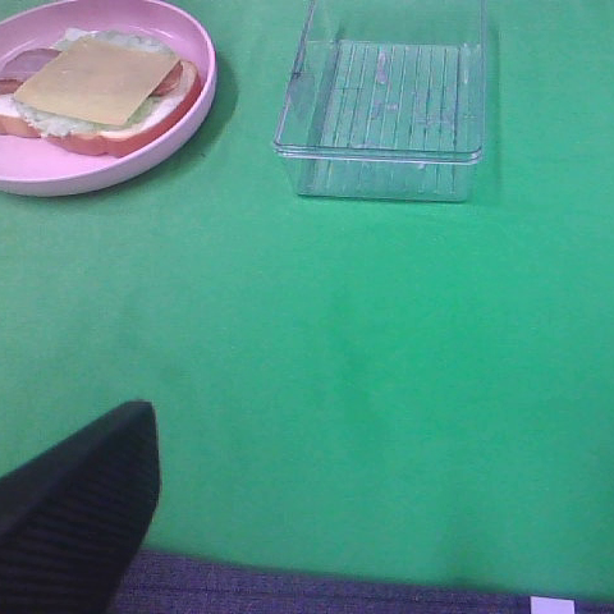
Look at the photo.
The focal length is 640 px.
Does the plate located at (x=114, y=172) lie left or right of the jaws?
left

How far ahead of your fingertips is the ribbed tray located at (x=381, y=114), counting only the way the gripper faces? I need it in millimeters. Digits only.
382

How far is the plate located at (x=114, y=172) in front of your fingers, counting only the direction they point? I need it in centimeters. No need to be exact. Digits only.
32

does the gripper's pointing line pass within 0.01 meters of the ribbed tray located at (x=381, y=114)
Nope

